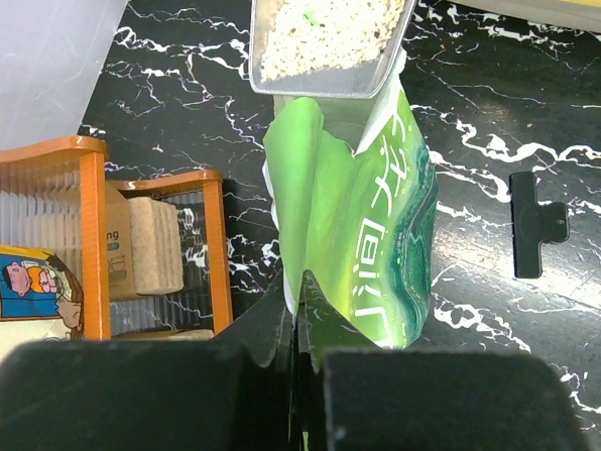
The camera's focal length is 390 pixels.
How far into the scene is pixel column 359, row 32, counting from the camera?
0.172 metres
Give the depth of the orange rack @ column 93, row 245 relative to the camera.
0.308 metres
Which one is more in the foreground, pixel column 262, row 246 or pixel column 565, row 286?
Pixel column 565, row 286
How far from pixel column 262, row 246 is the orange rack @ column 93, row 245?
0.179 metres
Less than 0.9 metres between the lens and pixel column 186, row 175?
Yes
